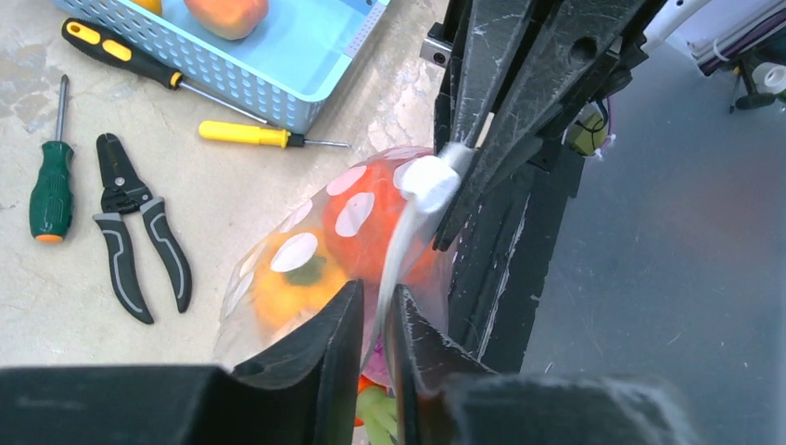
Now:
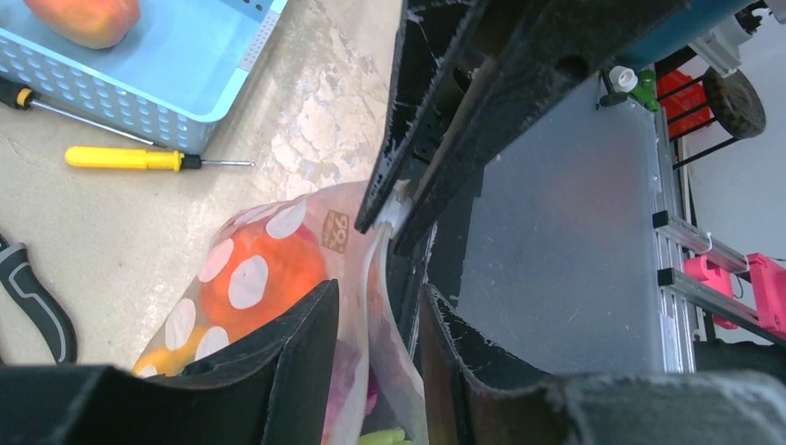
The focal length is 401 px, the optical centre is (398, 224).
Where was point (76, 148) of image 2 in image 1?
[207, 122]
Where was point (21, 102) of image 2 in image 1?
[173, 83]
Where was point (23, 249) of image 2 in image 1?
[162, 202]
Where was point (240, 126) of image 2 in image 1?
[341, 111]
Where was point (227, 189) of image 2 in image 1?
[324, 168]
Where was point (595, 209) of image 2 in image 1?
[715, 224]
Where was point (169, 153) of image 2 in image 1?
[278, 131]
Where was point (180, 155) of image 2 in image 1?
[287, 133]
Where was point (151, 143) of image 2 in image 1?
[265, 121]
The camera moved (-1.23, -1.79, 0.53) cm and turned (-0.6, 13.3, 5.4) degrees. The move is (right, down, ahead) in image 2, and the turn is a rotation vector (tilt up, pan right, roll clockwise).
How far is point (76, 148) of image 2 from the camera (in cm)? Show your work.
In image 1: (207, 122)
Lens distortion: small
Corrected for the turn = (207, 122) rotated by (0.6, -13.3, -5.4) degrees = (64, 127)
Shift in y = 127 - 148 = -21 px
Pixels from centre = 127 - 224 = -97 px
Depth = (focal length · move down - pixels from centre · move ahead) / shift = (401 · (-1.79) - (-97) · 0.53) / (-21) = (-717.79 - (-51.41)) / (-21) = -666.38 / (-21) = 31.7 cm
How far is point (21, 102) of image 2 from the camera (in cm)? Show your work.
In image 1: (173, 83)
Lens distortion: small
Corrected for the turn = (173, 83) rotated by (0.6, -13.3, -5.4) degrees = (12, 82)
Shift in y = 82 - 102 = -20 px
Pixels from centre = 82 - 224 = -142 px
Depth = (focal length · move down - pixels from centre · move ahead) / shift = (401 · (-1.79) - (-142) · 0.53) / (-20) = (-717.79 - (-75.26)) / (-20) = -642.53 / (-20) = 32.1 cm
